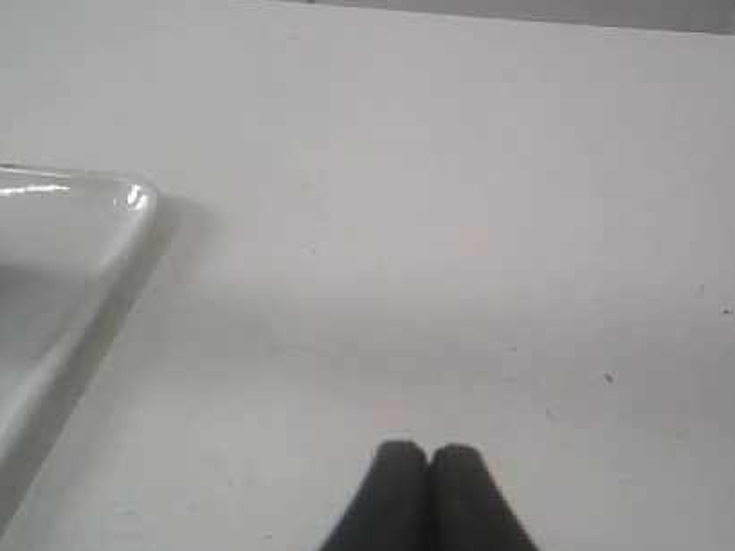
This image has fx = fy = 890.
From the lens, the point at column 146, row 380 is about 0.357 m away.
The point at column 146, row 380 and the point at column 206, row 478 sit about 0.058 m from each other.
The estimated distance from the point at column 368, row 20 to the point at column 575, row 188 is 0.266 m.
